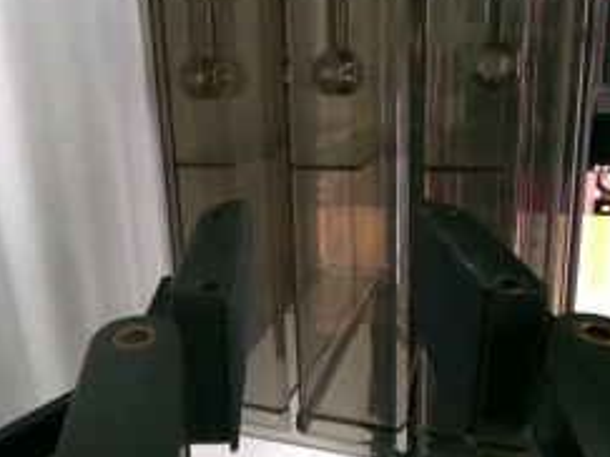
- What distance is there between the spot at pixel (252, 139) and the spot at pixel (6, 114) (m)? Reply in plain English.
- Straight line: 0.058m.
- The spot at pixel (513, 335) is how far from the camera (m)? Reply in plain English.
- Depth: 0.074m.
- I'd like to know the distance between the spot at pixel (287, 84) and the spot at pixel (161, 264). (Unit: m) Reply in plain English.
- Approximately 0.062m.
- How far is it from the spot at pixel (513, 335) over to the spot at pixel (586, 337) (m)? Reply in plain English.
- Around 0.009m, point to point.
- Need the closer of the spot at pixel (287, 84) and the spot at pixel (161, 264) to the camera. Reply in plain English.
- The spot at pixel (287, 84), by the look of it.
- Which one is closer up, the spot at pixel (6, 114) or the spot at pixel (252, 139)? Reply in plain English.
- The nearer one is the spot at pixel (6, 114).
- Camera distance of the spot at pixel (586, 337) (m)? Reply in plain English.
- The spot at pixel (586, 337) sits about 0.068m away.
